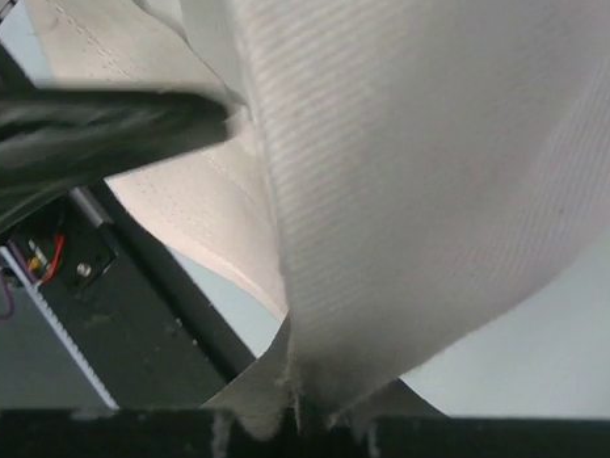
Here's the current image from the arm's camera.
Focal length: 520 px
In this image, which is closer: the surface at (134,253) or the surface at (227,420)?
The surface at (227,420).

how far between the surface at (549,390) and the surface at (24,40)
70.1cm.

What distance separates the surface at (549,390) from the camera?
42.9cm.

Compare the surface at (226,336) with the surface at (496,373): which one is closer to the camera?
The surface at (496,373).

